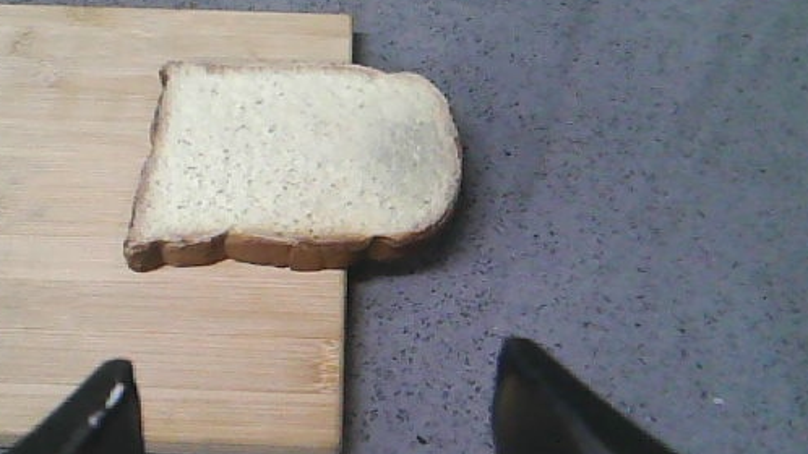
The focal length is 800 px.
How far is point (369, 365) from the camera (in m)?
0.322
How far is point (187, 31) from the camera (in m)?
0.426
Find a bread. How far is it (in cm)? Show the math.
Location: (300, 167)
Opposite edges: (145, 167), (459, 167)
Span in pixels = 459 - 145 = 314 px
Real span: about 13.6 cm
Distance from the camera = focal length * real span / span in pixels = 800 * 13.6 / 314 = 34.6 cm
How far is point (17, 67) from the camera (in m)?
0.411
